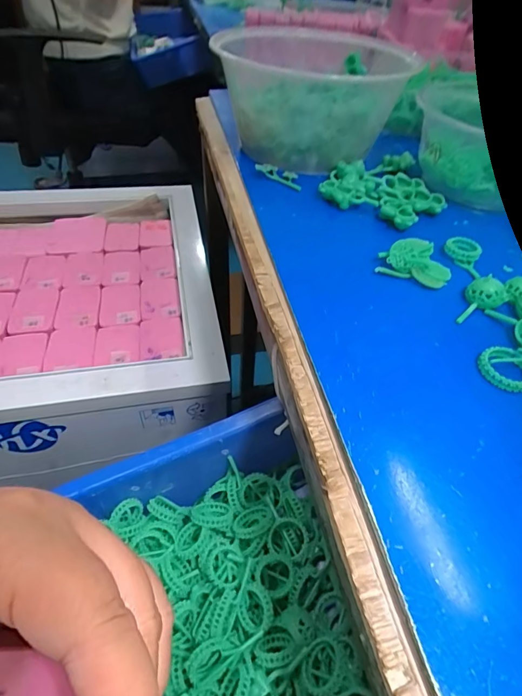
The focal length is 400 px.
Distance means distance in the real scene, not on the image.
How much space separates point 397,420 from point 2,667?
0.160 meters

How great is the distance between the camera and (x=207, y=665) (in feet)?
0.682

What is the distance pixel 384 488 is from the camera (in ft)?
0.507

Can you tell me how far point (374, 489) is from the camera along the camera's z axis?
0.507 ft

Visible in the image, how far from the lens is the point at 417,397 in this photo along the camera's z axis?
18.6 centimetres

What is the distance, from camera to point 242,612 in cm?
22.6

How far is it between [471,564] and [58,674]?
136 mm

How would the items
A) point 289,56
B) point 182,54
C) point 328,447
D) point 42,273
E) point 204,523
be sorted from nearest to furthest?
point 328,447 → point 204,523 → point 289,56 → point 42,273 → point 182,54

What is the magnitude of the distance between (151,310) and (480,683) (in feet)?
1.403

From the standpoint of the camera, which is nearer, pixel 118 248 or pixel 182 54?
pixel 118 248

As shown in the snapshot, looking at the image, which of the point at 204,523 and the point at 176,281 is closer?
the point at 204,523

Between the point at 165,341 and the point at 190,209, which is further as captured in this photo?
the point at 190,209

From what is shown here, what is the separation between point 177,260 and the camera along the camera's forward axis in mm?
534

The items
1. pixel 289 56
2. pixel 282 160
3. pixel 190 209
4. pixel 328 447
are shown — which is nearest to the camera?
pixel 328 447

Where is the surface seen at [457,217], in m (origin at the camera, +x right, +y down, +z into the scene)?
(0.146, -0.097, 0.298)

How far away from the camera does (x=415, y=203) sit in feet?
0.969

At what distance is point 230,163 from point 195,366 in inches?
7.45

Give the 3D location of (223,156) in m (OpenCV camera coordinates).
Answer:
(-0.034, -0.175, 0.367)

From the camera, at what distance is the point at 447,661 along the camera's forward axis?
119 mm

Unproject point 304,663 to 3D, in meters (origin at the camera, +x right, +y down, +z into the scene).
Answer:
(0.023, 0.164, 0.208)

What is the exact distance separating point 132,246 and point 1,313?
0.187 meters

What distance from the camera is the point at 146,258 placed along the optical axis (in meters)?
0.543

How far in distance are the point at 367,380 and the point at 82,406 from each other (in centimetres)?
27.7
